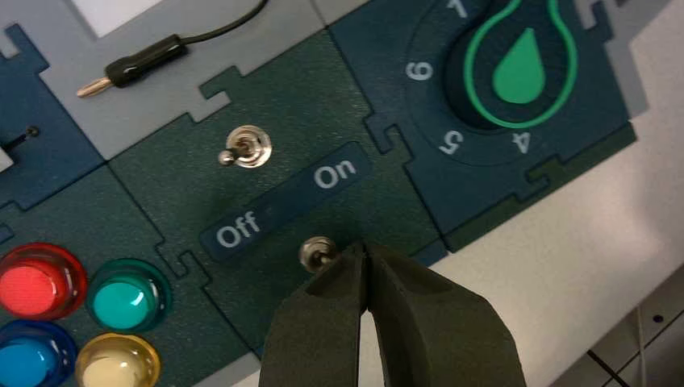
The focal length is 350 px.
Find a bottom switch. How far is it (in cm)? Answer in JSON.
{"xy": [317, 252], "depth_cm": 14.5}
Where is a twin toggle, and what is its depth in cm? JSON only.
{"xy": [243, 147], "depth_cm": 13.3}
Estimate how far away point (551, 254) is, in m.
0.255
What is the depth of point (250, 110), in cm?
13.2
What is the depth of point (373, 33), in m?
0.131
